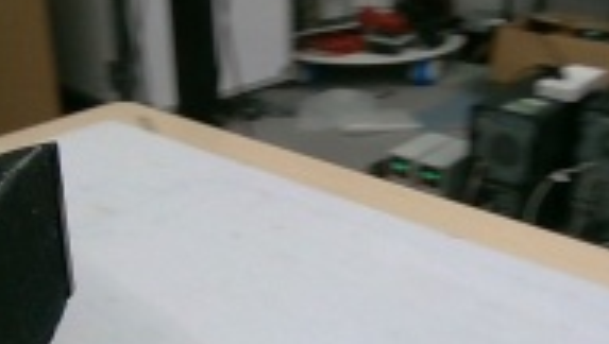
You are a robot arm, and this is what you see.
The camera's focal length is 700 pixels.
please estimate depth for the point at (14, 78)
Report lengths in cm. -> 205.3 cm
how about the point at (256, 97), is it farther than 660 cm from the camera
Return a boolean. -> False
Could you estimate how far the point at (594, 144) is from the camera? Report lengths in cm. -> 168.3 cm
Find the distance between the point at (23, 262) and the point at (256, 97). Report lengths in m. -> 2.773 m
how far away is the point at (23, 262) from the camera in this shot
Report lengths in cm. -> 8.6 cm
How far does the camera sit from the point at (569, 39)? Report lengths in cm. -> 248.8 cm
